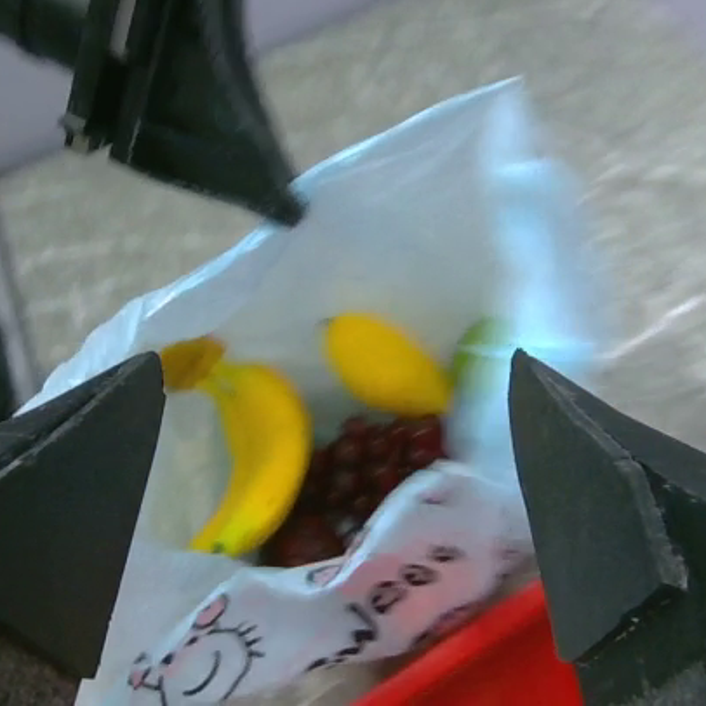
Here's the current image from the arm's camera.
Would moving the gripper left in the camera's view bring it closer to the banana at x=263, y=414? yes
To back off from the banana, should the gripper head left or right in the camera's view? right
